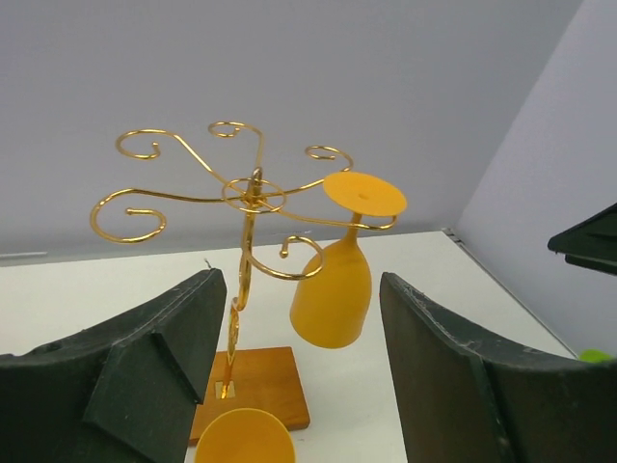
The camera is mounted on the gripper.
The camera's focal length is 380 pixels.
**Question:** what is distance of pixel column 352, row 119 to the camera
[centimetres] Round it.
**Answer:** 73

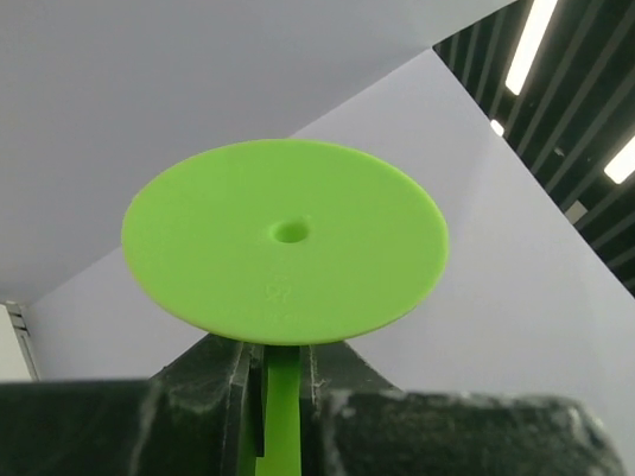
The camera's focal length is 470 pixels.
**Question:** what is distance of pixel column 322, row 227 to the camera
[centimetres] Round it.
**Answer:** 11

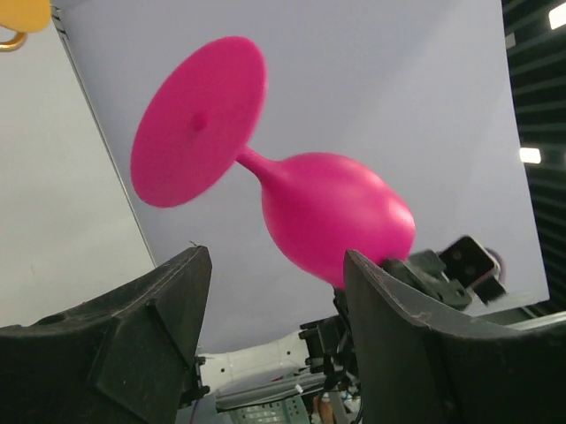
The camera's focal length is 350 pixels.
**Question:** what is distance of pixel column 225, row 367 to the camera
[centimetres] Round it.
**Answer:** 58

